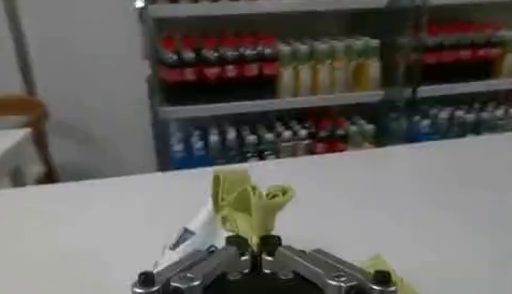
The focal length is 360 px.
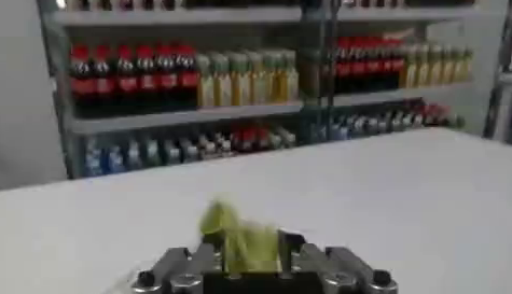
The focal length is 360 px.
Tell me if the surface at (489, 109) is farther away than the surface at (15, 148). yes
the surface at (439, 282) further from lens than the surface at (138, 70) no
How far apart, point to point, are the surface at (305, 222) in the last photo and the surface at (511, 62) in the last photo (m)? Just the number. 2.8
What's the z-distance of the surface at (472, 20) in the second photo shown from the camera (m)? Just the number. 2.2
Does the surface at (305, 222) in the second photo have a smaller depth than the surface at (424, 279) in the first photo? no
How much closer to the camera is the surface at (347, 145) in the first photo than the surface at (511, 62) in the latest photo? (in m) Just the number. 1.1
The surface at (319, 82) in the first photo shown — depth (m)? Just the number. 1.4
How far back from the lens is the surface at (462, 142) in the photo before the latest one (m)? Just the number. 0.7
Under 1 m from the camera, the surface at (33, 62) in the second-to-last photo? no
